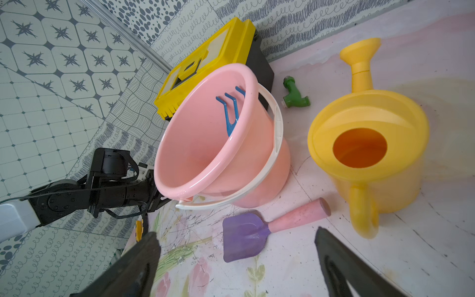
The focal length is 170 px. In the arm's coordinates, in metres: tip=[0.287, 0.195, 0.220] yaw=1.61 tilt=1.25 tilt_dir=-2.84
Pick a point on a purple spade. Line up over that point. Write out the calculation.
Purple spade: pixel (246, 232)
Spot straight below the gripper: (332, 272)
Gap right in the image: about -0.131 m
Gap up in the image: about 0.063 m
Image right, in the arm's axes = (cos(yaw), sin(yaw)) = (cos(1.61), sin(1.61)) = (-0.039, 0.999)
Image up, in the arm's axes = (-sin(yaw), cos(yaw)) = (-0.999, -0.039)
Move = gap right * image right + gap up * image up = -0.131 * (-0.039, 0.999) + 0.063 * (-0.999, -0.039) = (-0.058, -0.133) m
New position = tip + move = (0.287, 0.195) + (-0.058, -0.133) = (0.229, 0.062) m
Distance to move = sqrt((-0.058)^2 + (-0.133)^2) = 0.145 m
Lined up before moving (within 0.02 m)? 0.145 >= 0.02, so no
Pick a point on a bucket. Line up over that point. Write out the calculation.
Bucket: pixel (233, 169)
Spot straight below the gripper: (332, 272)
Gap right in the image: about -0.048 m
Gap up in the image: about 0.089 m
Image right, in the arm's axes = (cos(yaw), sin(yaw)) = (cos(1.61), sin(1.61)) = (-0.039, 0.999)
Image up, in the arm's axes = (-sin(yaw), cos(yaw)) = (-0.999, -0.039)
Move = gap right * image right + gap up * image up = -0.048 * (-0.039, 0.999) + 0.089 * (-0.999, -0.039) = (-0.087, -0.051) m
New position = tip + move = (0.287, 0.195) + (-0.087, -0.051) = (0.200, 0.144) m
Distance to move = sqrt((-0.087)^2 + (-0.051)^2) = 0.101 m
Lined up before moving (within 0.02 m)? 0.101 >= 0.02, so no
